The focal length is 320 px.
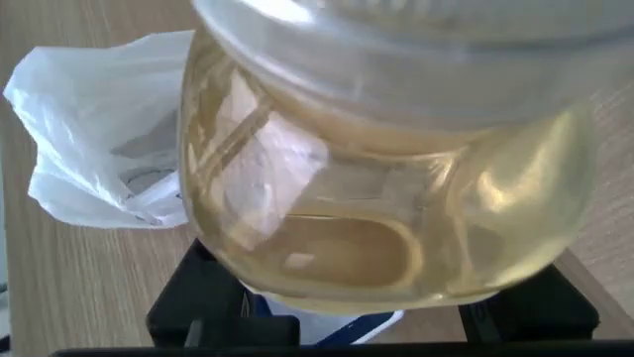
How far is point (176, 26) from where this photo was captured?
0.452m

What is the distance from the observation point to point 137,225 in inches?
11.34

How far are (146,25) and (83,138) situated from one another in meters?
0.267

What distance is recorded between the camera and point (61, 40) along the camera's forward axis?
1.330 feet

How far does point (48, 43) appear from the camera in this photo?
0.400m

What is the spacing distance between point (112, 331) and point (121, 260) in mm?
56

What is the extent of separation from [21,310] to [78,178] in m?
0.108

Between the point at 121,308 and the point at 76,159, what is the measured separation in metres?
0.122

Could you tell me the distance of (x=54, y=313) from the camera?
246 millimetres

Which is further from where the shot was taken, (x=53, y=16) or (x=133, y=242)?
(x=53, y=16)

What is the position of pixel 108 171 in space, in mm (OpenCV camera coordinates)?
(-162, -4, 249)

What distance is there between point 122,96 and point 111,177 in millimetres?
116

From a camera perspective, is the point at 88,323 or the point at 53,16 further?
the point at 53,16

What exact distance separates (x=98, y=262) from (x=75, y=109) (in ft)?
0.425

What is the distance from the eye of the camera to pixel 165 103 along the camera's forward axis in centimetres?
34.2

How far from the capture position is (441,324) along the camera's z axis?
0.944 feet

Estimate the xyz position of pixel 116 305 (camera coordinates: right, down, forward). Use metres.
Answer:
(-0.160, 0.103, 0.255)

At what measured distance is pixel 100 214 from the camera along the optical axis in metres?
0.278

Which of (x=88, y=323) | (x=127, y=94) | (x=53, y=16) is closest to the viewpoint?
(x=88, y=323)

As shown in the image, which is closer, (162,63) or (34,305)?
(34,305)

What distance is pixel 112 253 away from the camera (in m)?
0.276

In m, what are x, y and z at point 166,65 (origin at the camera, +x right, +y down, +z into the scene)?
(-0.160, -0.118, 0.343)

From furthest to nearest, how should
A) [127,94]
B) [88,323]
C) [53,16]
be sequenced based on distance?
1. [53,16]
2. [127,94]
3. [88,323]
